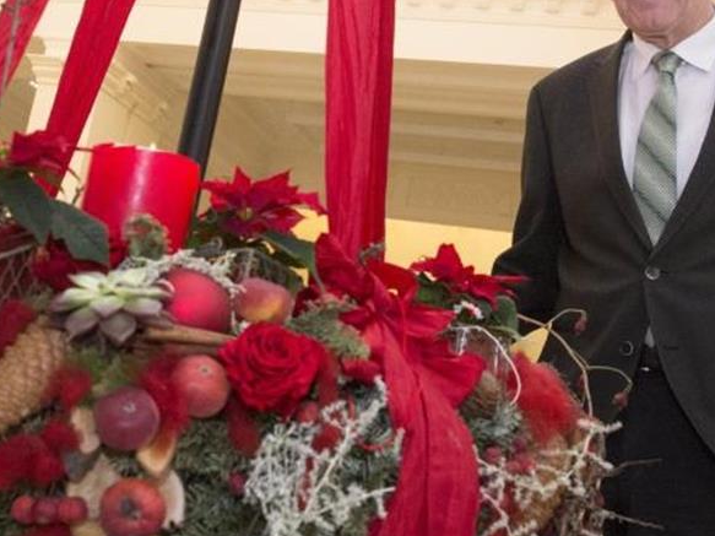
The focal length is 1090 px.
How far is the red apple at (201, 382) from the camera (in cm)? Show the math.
Edge pixels: (201, 354), (201, 418)
Physical size ≈ 4.2 cm
Apparent size = 418 - 354 = 64 px
Distance = focal length * physical size / apparent size = 1090 * 4.2 / 64 = 71.5 cm
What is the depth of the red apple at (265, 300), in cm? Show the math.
Edge pixels: (236, 300), (294, 300)
Physical size ≈ 4.3 cm
Apparent size = 294 - 236 = 58 px
Distance = focal length * physical size / apparent size = 1090 * 4.3 / 58 = 80.8 cm
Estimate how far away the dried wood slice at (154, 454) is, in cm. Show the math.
Edge pixels: (140, 466), (177, 434)
Physical size ≈ 3.2 cm
Apparent size = sqrt((177 - 140)^2 + (466 - 434)^2) = 49 px
Distance = focal length * physical size / apparent size = 1090 * 3.2 / 49 = 71.2 cm
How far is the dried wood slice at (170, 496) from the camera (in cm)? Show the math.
Edge pixels: (169, 471), (176, 526)
Physical size ≈ 3.6 cm
Apparent size = sqrt((176 - 169)^2 + (526 - 471)^2) = 55 px
Distance = focal length * physical size / apparent size = 1090 * 3.6 / 55 = 71.3 cm
